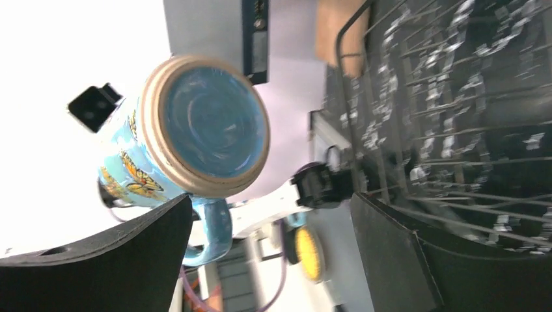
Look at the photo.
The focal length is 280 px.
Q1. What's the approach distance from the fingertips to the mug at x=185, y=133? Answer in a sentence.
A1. Counting only the direction the gripper points, the mug at x=185, y=133 is ahead of the jaw tips by 2.6 cm.

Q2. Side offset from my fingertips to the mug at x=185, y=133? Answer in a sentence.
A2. The off-center distance of the mug at x=185, y=133 from the gripper centerline is 4.1 cm left.

